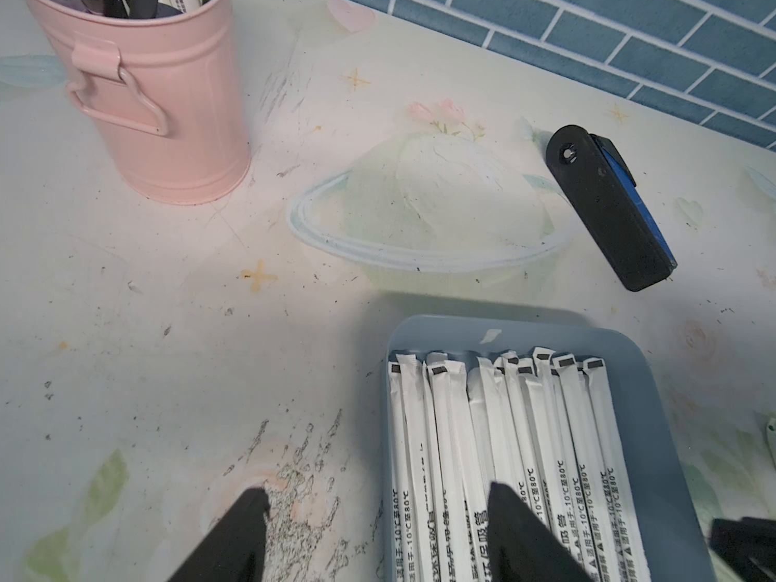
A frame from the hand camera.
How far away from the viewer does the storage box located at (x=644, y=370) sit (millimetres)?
238 millimetres from the camera.
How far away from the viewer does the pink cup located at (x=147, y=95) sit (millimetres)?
173 millimetres from the camera.
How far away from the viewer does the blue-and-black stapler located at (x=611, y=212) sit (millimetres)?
316 millimetres from the camera.
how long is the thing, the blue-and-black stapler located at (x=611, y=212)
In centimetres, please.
Roughly 15.8 centimetres.
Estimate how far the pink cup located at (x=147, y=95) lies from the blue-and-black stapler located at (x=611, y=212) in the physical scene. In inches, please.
About 14.1 inches.
